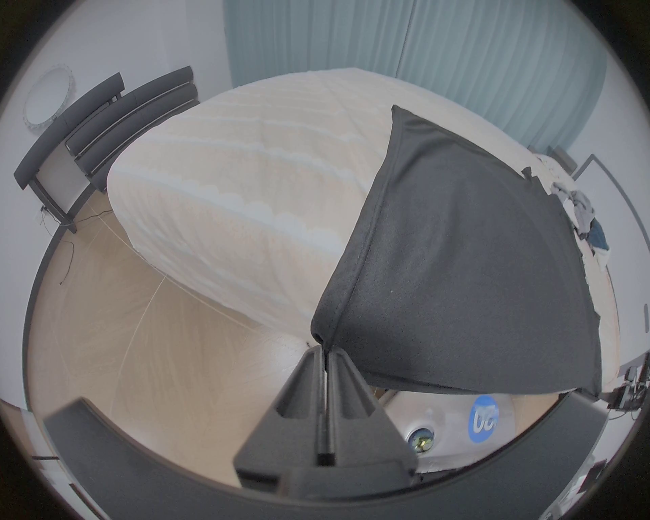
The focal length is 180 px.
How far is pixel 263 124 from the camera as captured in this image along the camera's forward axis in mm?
200

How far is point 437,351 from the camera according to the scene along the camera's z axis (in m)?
0.114

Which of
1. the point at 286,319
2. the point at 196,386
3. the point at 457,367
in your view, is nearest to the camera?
the point at 457,367

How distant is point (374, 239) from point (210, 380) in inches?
22.90

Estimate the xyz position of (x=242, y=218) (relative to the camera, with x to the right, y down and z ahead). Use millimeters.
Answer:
(-66, -34, 131)

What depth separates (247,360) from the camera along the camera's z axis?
428 millimetres

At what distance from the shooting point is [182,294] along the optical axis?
49.5cm

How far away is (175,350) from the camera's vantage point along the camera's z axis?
413 millimetres

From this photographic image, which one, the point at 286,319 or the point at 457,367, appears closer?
the point at 457,367

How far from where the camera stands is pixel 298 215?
0.131 m

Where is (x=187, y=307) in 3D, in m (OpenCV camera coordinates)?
(-0.452, 0.156, 0.478)

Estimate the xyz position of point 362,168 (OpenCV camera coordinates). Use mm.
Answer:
(37, -93, 163)

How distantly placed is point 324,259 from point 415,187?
0.395 ft

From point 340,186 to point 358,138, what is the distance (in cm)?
10.3

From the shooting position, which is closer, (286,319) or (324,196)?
(324,196)

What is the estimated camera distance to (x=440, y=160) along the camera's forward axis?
0.568ft

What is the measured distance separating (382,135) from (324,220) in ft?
0.606

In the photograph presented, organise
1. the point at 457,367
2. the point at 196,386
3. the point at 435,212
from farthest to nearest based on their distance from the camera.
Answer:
the point at 196,386 → the point at 435,212 → the point at 457,367

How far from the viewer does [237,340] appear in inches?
17.73

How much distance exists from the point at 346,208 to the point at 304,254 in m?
0.051

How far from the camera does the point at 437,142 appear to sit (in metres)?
0.185

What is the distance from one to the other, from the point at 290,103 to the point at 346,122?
0.132m
